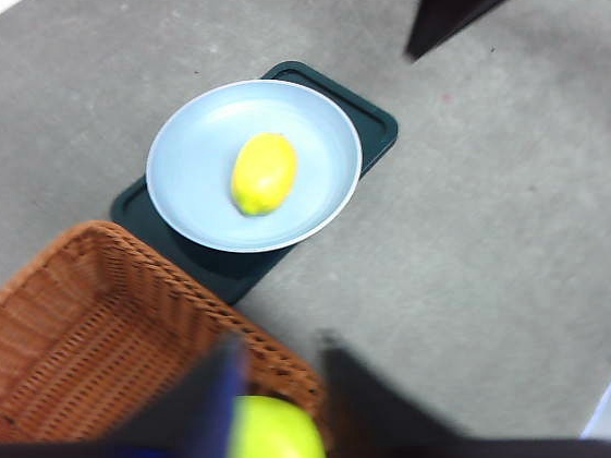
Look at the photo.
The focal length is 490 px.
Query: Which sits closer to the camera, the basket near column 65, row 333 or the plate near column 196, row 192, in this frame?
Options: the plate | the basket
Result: the basket
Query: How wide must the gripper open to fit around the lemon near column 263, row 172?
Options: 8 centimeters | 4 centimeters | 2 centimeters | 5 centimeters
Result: 5 centimeters
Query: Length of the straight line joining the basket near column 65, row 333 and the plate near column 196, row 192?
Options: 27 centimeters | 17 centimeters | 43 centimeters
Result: 17 centimeters
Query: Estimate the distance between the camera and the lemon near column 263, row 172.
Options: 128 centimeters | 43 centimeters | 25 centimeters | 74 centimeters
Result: 43 centimeters
